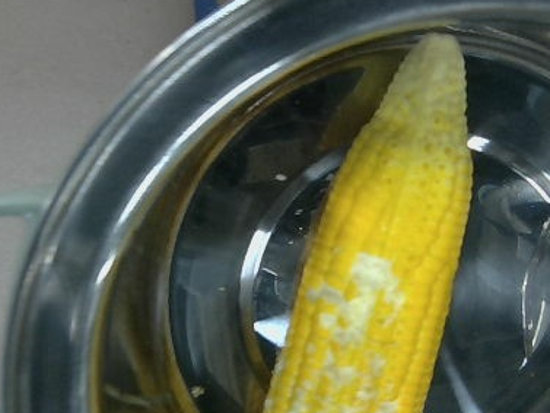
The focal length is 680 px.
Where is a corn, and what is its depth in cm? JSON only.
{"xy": [350, 380], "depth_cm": 20.7}
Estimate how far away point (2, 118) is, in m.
0.281
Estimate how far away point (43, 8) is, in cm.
27.4
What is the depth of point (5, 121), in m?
0.281
